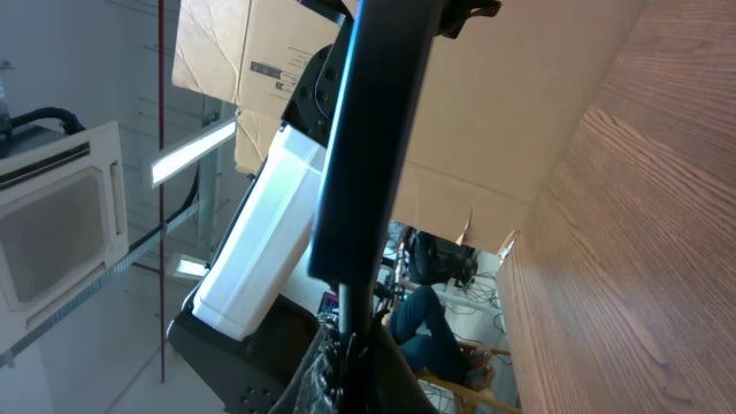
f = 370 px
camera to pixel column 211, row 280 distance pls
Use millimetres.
Estimated at 303 mm.
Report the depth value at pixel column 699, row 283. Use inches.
Pixel column 699, row 283 sits about 14.9 in away.
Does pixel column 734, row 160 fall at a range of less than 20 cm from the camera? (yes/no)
no
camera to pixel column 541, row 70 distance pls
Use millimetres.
About 811 mm from the camera.
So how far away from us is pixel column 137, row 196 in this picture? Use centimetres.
Pixel column 137, row 196 sits about 393.4 cm away.
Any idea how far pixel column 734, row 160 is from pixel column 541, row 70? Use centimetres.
Best guess: 48.9 cm.
